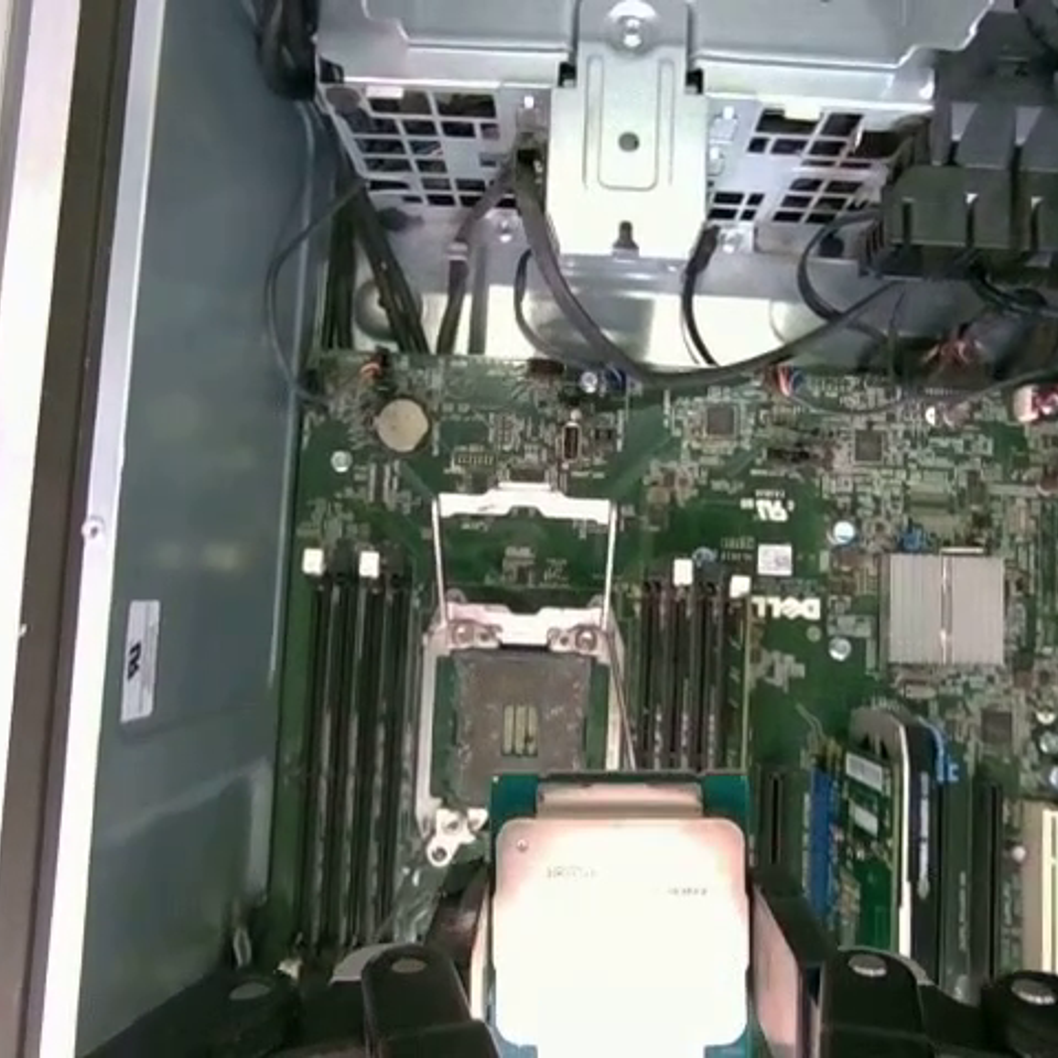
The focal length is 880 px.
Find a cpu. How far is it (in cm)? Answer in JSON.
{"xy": [618, 913], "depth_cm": 14.5}
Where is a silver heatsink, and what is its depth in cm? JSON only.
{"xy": [946, 607], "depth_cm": 32.5}
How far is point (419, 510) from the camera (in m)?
0.337
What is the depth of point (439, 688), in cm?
32.9
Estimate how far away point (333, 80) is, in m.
0.273
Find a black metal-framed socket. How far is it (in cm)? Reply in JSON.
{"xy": [512, 715], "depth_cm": 32.8}
